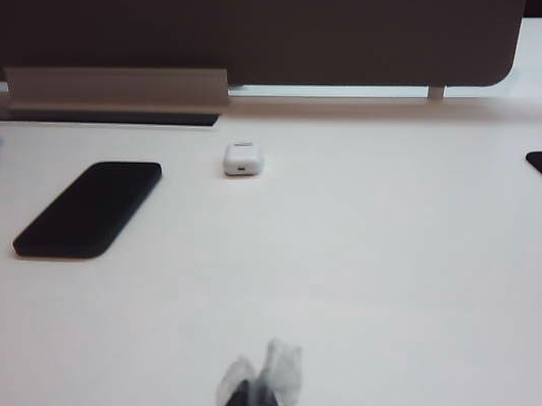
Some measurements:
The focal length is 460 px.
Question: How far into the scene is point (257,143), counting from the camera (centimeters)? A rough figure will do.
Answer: 60 centimeters

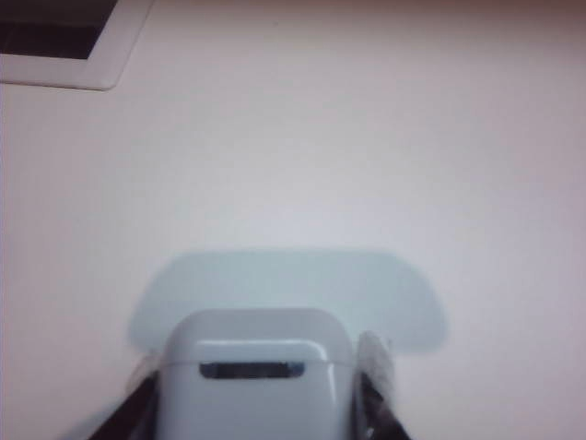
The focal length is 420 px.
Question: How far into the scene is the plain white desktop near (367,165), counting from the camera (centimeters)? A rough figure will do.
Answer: 14 centimeters

